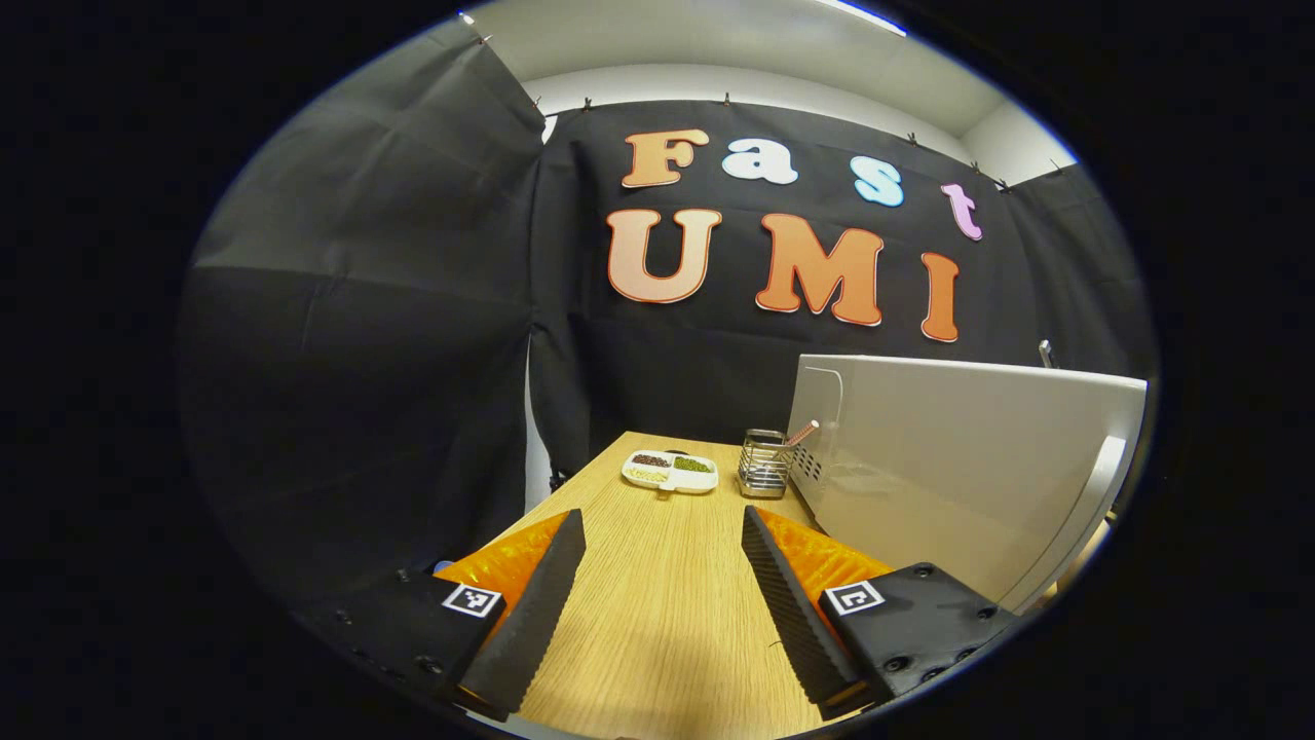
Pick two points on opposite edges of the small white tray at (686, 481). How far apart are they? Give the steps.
Actual span ≈ 16.4 cm
Opposite edges: (621, 466), (717, 477)
Span in pixels = √((717 - 621)² + (477 - 466)²) = 97 px
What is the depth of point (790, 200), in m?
0.77
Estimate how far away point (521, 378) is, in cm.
85.6
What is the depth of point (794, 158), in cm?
74.5
